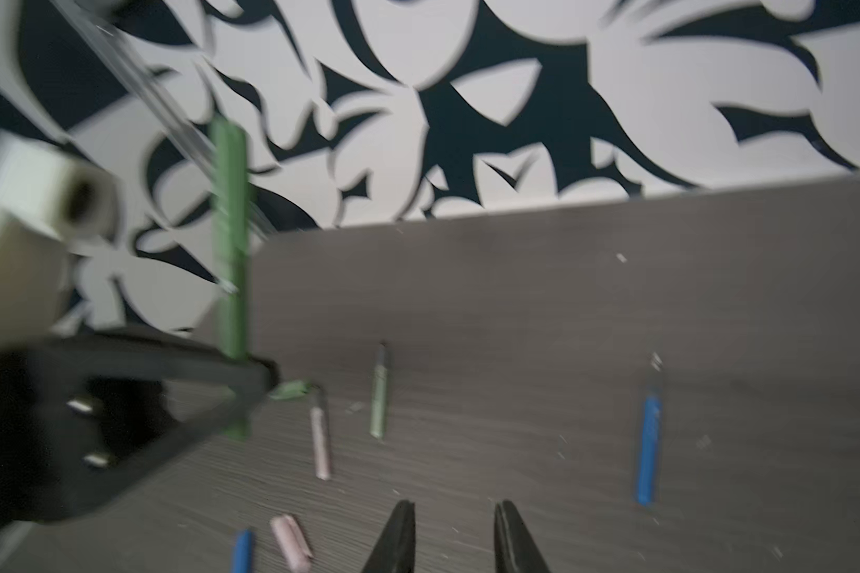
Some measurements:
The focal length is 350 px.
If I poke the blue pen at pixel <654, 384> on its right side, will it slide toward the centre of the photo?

Yes.

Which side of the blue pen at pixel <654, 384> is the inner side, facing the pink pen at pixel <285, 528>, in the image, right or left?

Left.

